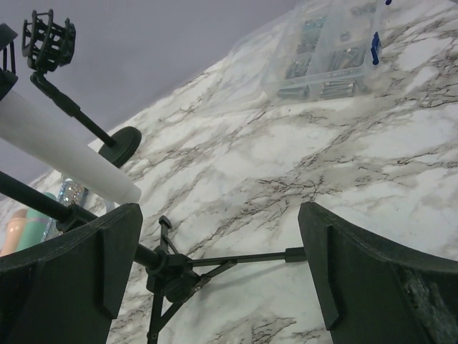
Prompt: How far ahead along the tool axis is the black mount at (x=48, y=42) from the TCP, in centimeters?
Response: 34.3 centimeters

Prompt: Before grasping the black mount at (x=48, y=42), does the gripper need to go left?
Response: yes

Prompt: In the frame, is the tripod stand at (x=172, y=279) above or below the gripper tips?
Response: below

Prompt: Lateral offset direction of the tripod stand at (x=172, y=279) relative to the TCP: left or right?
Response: left

